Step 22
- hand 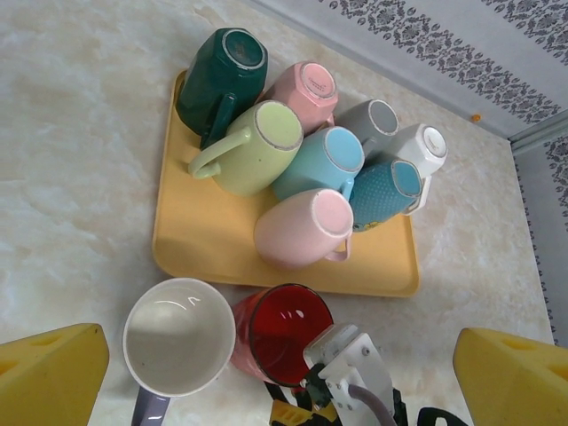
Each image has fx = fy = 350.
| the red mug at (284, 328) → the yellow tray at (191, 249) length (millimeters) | 130 |
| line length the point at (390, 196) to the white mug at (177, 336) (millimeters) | 284 |
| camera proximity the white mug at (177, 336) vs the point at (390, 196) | white mug at (177, 336) |
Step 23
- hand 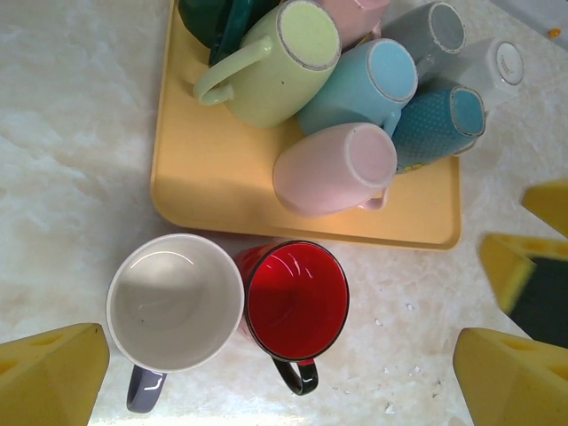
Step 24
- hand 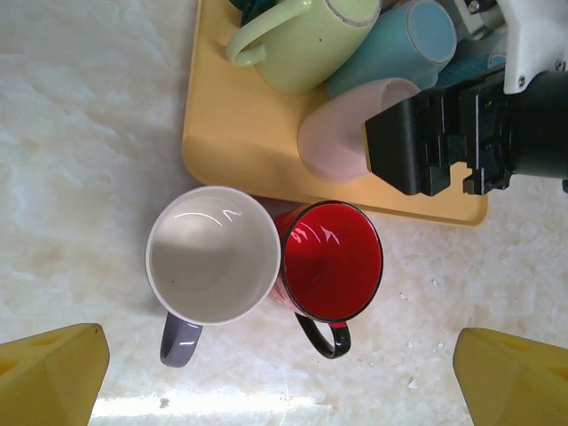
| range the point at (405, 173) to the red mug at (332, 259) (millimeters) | 128 |
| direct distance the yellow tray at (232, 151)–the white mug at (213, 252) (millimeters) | 92 |
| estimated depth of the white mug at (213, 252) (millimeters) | 299 |
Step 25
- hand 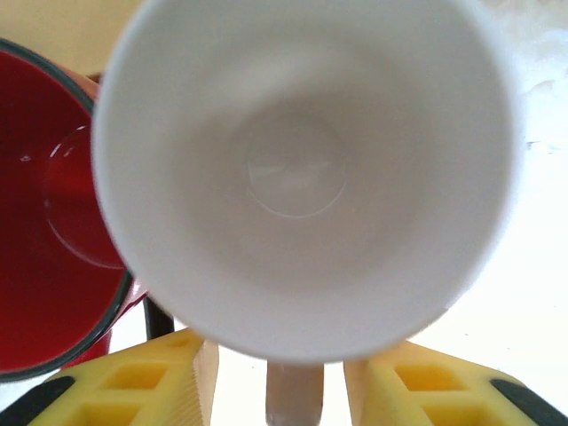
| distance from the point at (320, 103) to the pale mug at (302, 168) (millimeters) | 33 |
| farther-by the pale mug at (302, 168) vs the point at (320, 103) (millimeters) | 26 |
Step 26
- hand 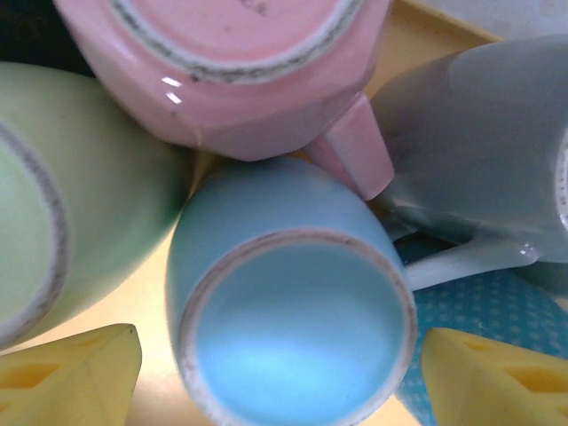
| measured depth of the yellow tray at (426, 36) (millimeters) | 169 |
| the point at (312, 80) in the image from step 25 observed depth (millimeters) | 110 |
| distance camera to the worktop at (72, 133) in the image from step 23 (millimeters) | 282 |
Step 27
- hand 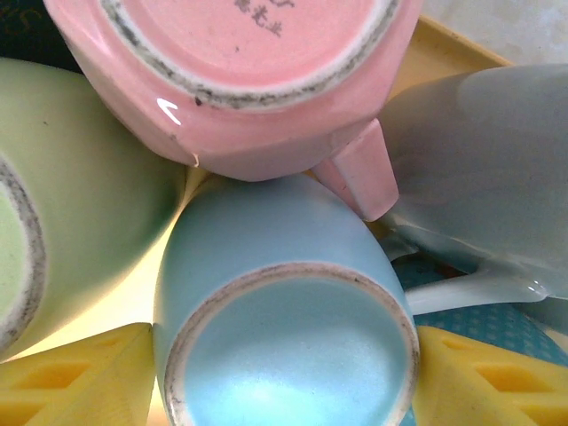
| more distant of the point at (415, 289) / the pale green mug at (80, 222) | point at (415, 289) |
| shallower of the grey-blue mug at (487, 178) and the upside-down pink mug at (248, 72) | upside-down pink mug |
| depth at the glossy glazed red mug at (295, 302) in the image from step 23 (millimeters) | 330 |
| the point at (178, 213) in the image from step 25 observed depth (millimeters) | 85 |
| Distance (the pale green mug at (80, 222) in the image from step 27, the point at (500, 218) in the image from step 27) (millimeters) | 102 |
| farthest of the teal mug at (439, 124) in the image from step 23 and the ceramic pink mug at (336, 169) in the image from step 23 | teal mug |
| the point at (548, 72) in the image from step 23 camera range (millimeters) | 605 |
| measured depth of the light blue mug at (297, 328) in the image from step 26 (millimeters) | 80 |
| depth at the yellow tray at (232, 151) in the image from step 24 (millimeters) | 315 |
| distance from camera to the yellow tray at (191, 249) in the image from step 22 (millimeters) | 375 |
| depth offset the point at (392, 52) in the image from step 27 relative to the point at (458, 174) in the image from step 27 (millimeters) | -50 |
